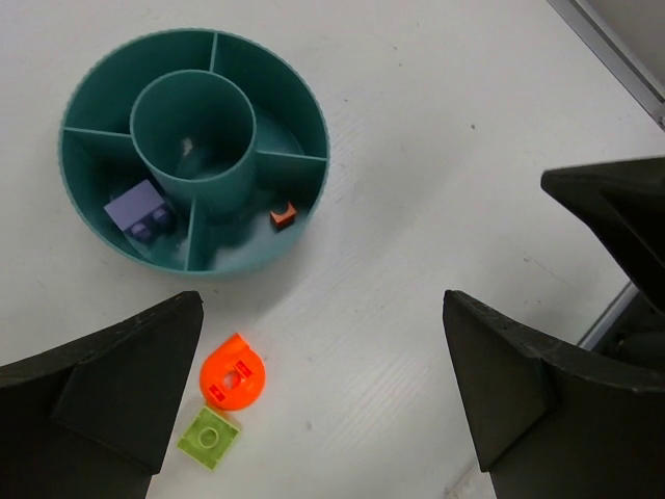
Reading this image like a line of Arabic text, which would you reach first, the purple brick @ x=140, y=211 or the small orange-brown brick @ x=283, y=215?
the small orange-brown brick

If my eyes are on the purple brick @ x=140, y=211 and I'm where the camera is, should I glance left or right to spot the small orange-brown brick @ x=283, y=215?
right

